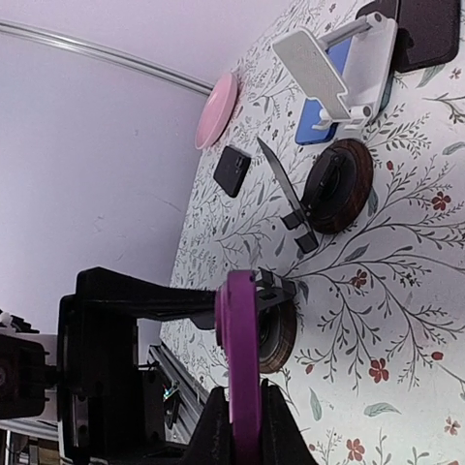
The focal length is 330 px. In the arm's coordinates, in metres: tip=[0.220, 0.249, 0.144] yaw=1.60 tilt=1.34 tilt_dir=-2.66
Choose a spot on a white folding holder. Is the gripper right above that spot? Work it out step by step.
White folding holder: pixel (364, 77)
Spot straight below the gripper: (461, 384)
Error right in the picture ≈ 0.027 m (measured parallel to the ground, though from here the point appears left of the landing spot)
Error up in the picture ≈ 0.259 m
Picture right, in the arm's axes = (cos(yaw), sin(yaw)) = (cos(1.60), sin(1.60)) = (-0.029, 1.000)
Picture up, in the arm's axes = (-sin(yaw), cos(yaw)) = (-1.000, -0.029)
Move = error right * picture right + error up * picture up = 0.027 * (-0.029, 1.000) + 0.259 * (-1.000, -0.029) = (-0.260, 0.019) m
Goal = tip + move = (0.220, 0.249) + (-0.260, 0.019) = (-0.040, 0.268) m
Distance to move = sqrt((-0.260)^2 + 0.019^2) = 0.261 m
Lined up (within 0.02 m)? 0.261 >= 0.02, so no
